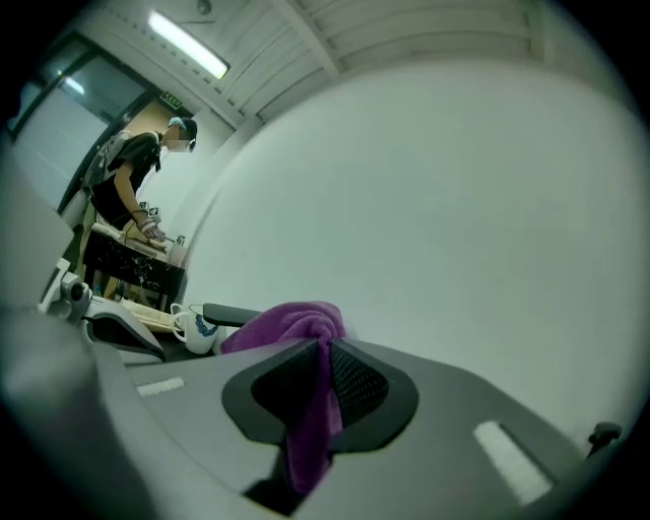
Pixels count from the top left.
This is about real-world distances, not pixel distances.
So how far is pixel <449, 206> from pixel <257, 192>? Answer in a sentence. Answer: I'd say 51.4 cm.
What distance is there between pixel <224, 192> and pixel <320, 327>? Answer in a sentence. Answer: I'd say 100.2 cm.
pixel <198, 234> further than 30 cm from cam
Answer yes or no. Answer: Yes
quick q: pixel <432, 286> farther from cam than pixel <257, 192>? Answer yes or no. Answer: No
